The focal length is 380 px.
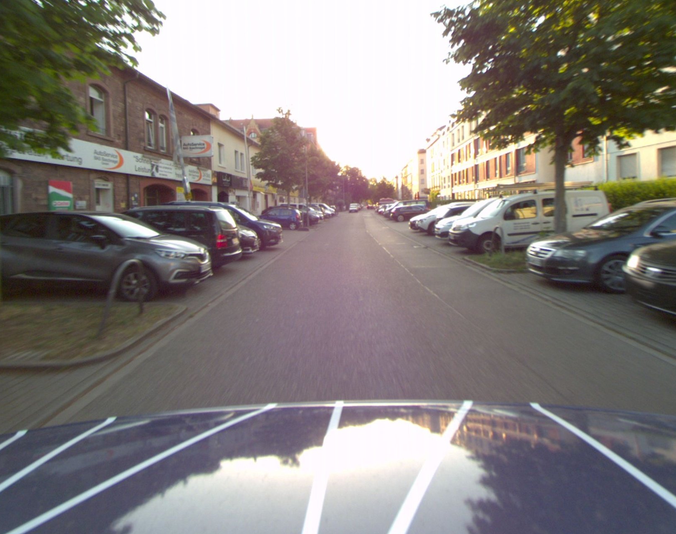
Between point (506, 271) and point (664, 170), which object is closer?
point (506, 271)

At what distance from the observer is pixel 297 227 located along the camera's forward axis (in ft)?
87.3

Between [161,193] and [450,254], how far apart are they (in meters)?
16.4

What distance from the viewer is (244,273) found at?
10083 mm

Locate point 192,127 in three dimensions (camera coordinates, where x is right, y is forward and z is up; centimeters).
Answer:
(-908, 2271, 871)

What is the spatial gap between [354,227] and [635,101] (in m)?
21.3

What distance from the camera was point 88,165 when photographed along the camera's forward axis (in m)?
13.9

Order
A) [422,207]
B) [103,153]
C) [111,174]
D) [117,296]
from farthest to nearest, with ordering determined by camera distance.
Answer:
[422,207], [111,174], [103,153], [117,296]

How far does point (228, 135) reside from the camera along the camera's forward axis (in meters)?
28.5

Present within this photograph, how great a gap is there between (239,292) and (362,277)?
9.14 feet

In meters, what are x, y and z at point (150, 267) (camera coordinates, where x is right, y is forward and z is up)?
(-3.09, 6.33, 0.01)

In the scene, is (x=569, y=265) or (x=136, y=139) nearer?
(x=569, y=265)

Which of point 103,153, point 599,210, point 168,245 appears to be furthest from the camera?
point 103,153

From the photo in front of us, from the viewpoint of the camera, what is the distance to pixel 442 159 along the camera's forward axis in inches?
2944

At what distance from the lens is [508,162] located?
40322 mm

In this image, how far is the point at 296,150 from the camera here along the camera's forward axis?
2732 centimetres

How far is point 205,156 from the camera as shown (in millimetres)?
21288

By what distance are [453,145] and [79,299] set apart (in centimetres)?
6545

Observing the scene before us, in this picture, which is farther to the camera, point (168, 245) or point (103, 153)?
point (103, 153)

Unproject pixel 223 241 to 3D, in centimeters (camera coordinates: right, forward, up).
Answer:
(-267, 886, 62)

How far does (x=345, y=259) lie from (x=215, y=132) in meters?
19.0

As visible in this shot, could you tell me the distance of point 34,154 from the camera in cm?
559

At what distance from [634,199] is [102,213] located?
2040 cm
